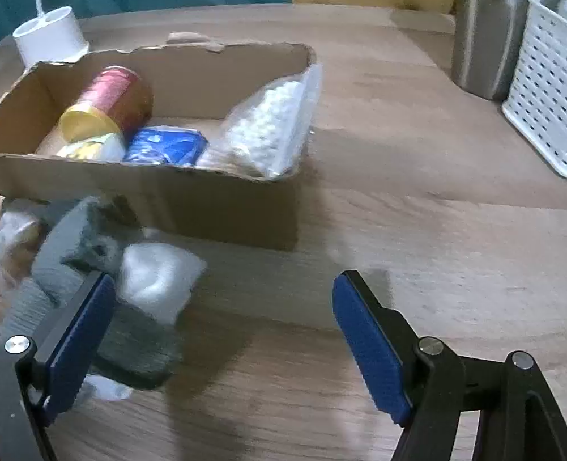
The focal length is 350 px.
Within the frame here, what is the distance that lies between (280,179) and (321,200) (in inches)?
3.21

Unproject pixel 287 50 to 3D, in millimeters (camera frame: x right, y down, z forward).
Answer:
(6, -121, 216)

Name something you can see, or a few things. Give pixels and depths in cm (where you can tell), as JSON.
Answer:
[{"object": "cardboard box", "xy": [172, 195], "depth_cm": 17.2}, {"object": "white packet", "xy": [158, 280], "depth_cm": 16.2}, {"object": "blue packet", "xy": [166, 147], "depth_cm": 22.7}, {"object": "yellow lid", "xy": [83, 125], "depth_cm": 21.1}, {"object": "steel tumbler", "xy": [495, 8], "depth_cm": 20.7}, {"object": "white perforated basket", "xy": [566, 93]}]

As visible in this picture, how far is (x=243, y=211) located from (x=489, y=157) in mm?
202

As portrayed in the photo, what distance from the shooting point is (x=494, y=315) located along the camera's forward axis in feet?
0.571

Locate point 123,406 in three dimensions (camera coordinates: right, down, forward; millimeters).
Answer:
(-79, 97, 154)

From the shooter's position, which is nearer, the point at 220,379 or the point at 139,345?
the point at 139,345

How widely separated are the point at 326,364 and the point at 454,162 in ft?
0.566

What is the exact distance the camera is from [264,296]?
191 mm

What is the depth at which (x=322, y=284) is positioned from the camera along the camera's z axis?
0.194m

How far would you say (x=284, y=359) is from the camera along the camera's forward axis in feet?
0.562

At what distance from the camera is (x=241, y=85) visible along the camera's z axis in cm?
24.1

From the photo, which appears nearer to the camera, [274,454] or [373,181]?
[274,454]

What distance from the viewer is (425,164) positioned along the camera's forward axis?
0.240m

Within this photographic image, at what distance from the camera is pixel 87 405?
0.152 metres

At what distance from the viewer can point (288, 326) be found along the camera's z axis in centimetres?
18.1

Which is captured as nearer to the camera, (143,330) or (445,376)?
(445,376)

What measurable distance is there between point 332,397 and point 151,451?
9.3 cm
